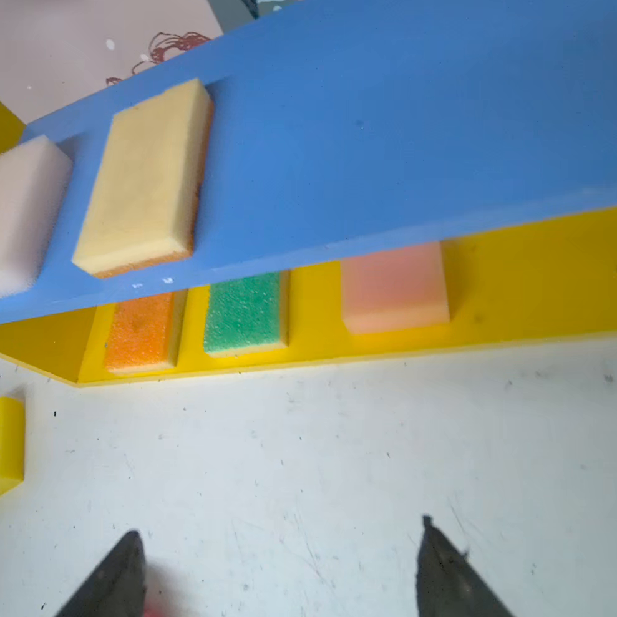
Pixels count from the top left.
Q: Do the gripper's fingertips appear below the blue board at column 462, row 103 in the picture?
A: Yes.
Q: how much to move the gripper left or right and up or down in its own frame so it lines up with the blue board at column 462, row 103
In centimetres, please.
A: Shift 8.7 centimetres right and 7.9 centimetres up.
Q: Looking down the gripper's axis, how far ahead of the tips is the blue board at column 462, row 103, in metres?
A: Around 0.153 metres forward.
